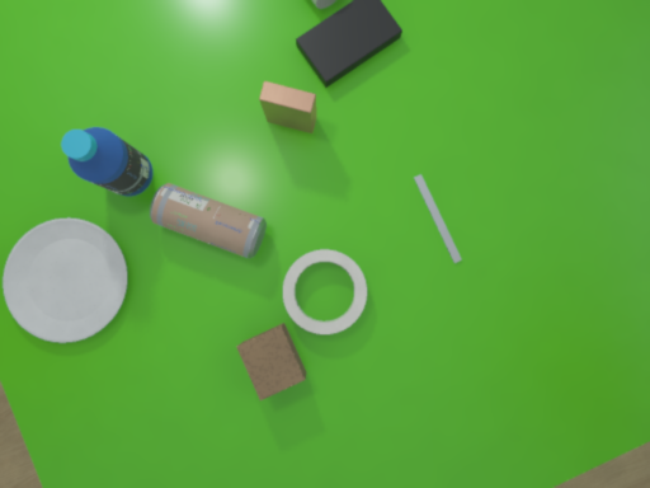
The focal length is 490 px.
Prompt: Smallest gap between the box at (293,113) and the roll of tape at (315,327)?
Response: Around 154 mm

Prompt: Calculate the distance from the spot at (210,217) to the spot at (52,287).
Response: Around 231 mm

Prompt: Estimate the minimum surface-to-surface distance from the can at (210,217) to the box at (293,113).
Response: Around 122 mm

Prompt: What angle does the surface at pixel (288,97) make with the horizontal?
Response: Around 0°

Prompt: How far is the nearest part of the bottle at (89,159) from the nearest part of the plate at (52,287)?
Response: Around 47 mm

